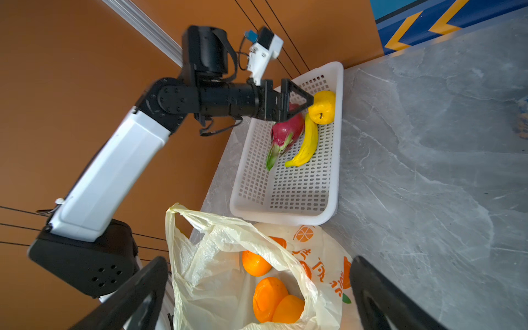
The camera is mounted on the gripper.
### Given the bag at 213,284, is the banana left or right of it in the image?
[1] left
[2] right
2

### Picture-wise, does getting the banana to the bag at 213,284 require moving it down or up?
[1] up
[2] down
2

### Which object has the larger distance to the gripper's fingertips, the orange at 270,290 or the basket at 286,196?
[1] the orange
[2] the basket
2

